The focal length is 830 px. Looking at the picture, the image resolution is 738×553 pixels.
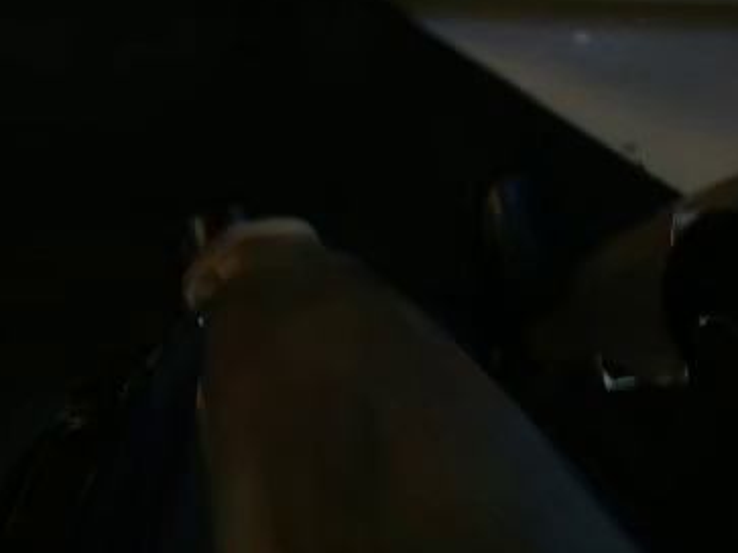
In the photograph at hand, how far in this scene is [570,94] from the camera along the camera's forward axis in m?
0.69

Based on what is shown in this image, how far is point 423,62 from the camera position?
0.65 metres

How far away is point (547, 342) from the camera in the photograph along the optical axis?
0.58 meters

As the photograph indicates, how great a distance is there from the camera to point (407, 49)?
2.104 feet

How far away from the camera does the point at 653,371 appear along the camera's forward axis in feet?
1.38

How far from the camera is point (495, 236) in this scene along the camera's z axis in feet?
2.17

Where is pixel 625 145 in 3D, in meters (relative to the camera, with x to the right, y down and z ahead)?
(0.226, -0.116, 0.719)

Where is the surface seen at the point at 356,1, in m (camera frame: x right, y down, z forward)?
(-0.009, -0.210, 0.625)

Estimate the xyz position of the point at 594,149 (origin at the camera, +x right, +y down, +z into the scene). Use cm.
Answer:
(19.5, -11.0, 70.7)

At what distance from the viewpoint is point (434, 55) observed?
0.65 metres

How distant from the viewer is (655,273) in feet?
1.26

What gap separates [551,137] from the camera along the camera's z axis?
27.24 inches
